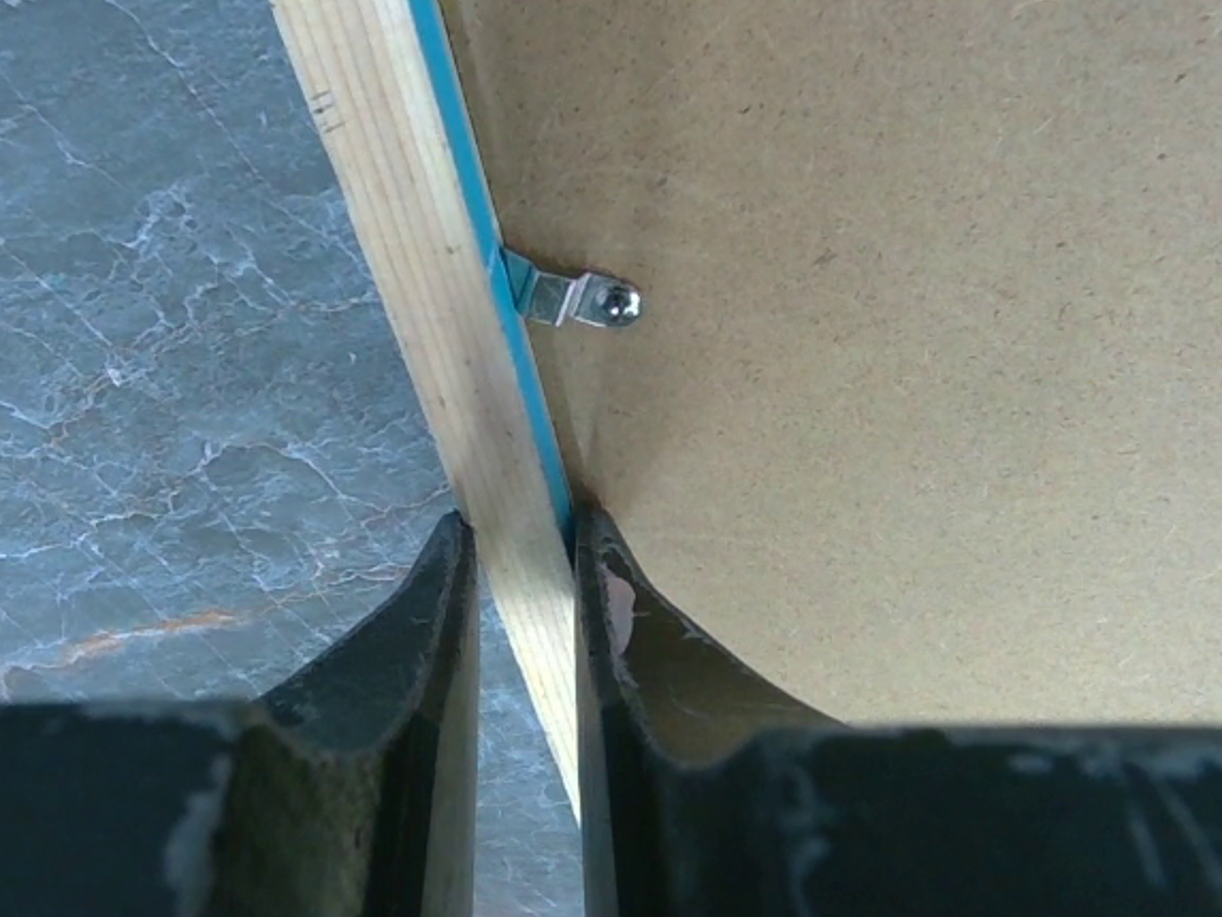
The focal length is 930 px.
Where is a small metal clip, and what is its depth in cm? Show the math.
Location: (591, 297)
Edge pixels: (511, 283), (639, 315)
Apparent span = √((639 - 511)² + (315 - 283)²) = 132 px
True span ≈ 1.9 cm
Depth = focal length · true span / apparent span = 930 · 1.9 / 132 = 13.4 cm
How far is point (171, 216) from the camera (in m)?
0.13
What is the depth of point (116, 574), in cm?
19.1
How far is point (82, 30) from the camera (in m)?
0.12
